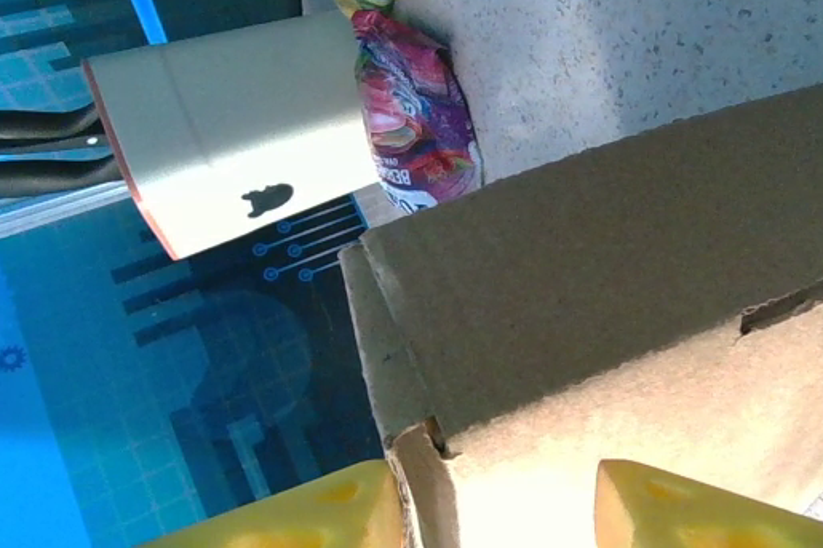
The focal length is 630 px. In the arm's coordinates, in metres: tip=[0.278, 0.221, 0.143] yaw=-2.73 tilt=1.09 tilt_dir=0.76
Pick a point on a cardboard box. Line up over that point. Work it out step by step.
Cardboard box: at (707, 297)
Spot straight below the gripper: (534, 474)
Error right in the picture ≈ -0.003 m
Error up in the picture ≈ 0.020 m
Picture right, in the arm's axes = (cos(yaw), sin(yaw)) = (cos(-2.73), sin(-2.73)) = (-0.916, -0.400)
Picture up, in the arm's axes = (-sin(yaw), cos(yaw)) = (0.400, -0.916)
Move = error right × picture right + error up × picture up = -0.003 × (-0.916, -0.400) + 0.020 × (0.400, -0.916) = (0.011, -0.017) m
New position = tip + move = (0.278, 0.221) + (0.011, -0.017) = (0.289, 0.204) m
Distance to move = √(0.011² + (-0.017)²) = 0.02025 m
Lined up before moving (within 0.02 m)? 0.02025 ≥ 0.02, so no
